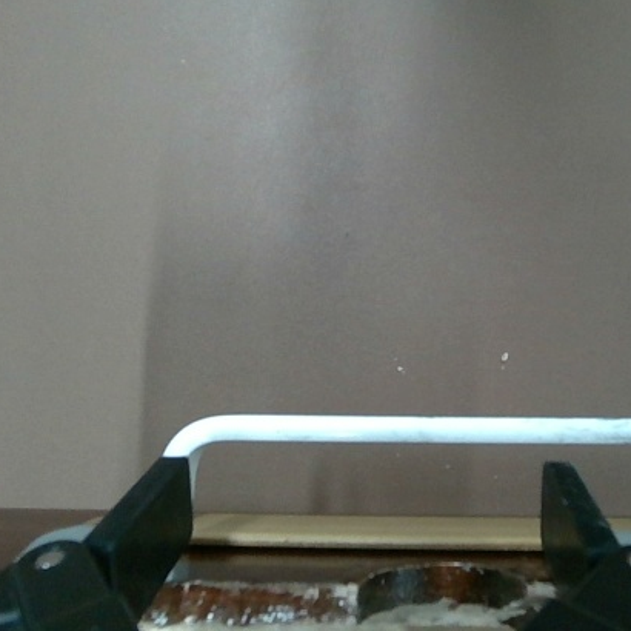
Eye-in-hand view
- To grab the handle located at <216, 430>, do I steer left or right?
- Left
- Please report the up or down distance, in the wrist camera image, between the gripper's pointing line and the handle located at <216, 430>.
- Up: 0.1 inches
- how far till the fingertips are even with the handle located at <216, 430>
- Approx. 1.6 inches
